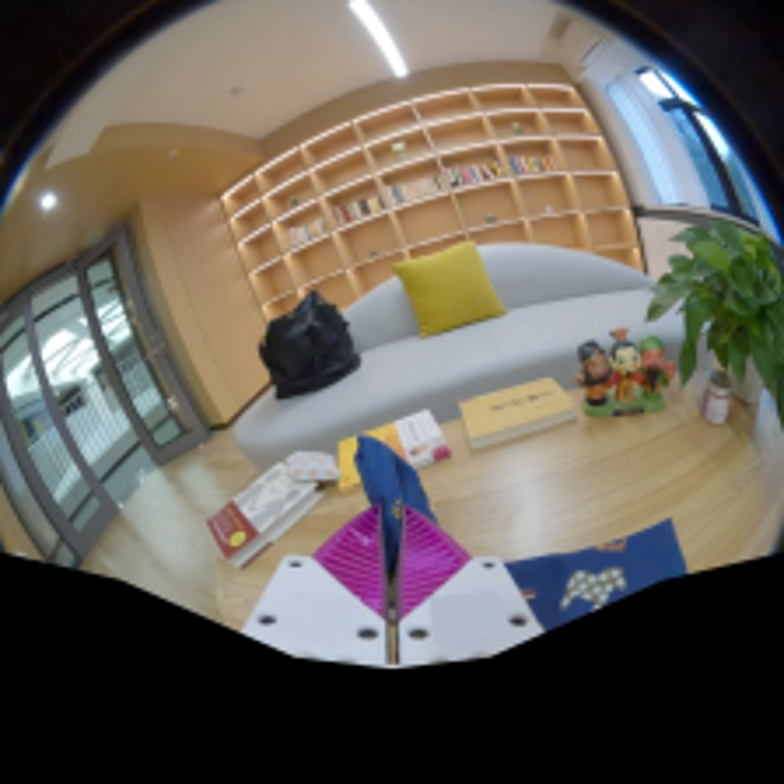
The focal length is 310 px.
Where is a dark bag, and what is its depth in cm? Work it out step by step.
Location: (313, 348)
Edge pixels: (263, 362), (344, 328)
Apparent span = √((344 − 263)² + (362 − 328)²) = 88 px
Physical span ≈ 34.2 cm
Depth = focal length × physical span ÷ apparent span = 310 × 34.2 ÷ 88 = 120.5 cm
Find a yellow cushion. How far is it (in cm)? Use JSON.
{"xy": [446, 288], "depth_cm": 128.3}
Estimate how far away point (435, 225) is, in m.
2.47
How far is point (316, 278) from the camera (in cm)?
287.3
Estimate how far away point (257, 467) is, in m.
1.06
